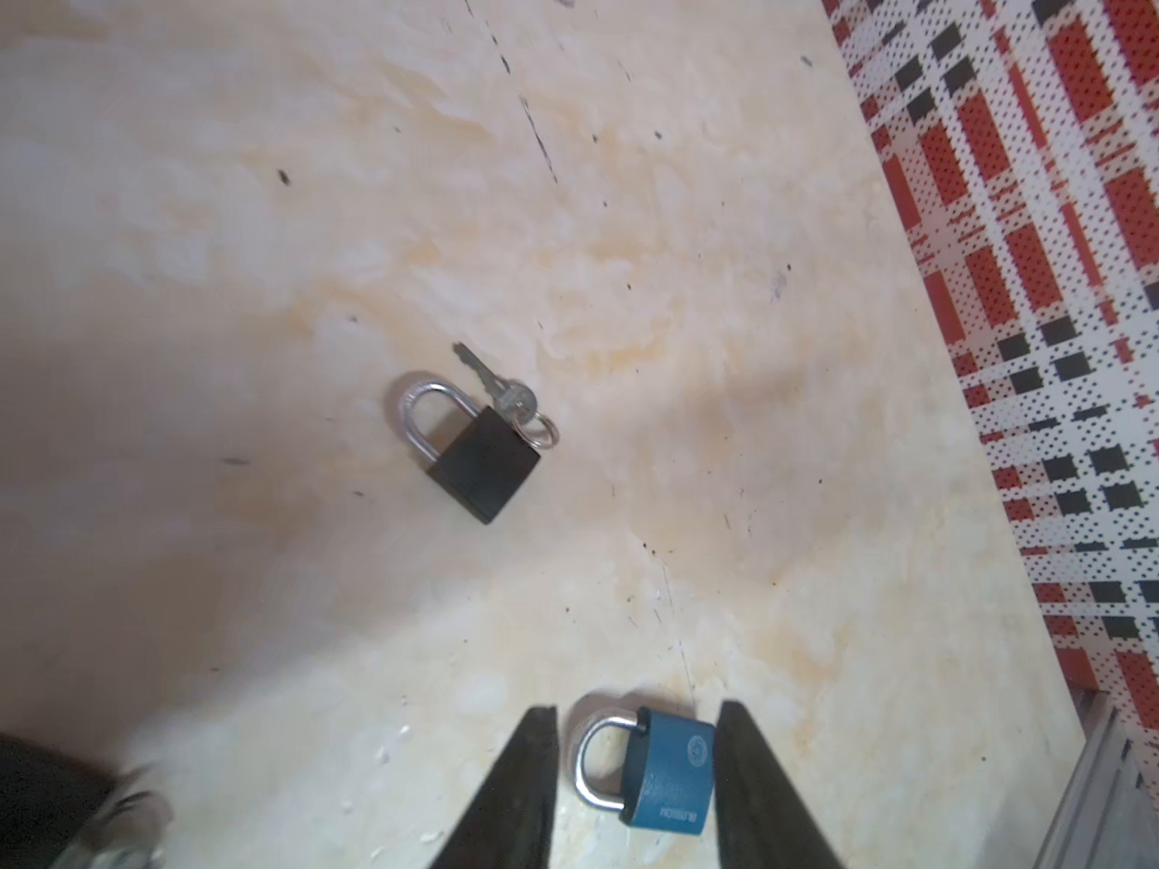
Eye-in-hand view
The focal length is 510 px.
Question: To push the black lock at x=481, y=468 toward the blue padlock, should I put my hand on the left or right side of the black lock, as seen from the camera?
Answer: Left.

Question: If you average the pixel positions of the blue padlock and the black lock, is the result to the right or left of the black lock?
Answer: Right.

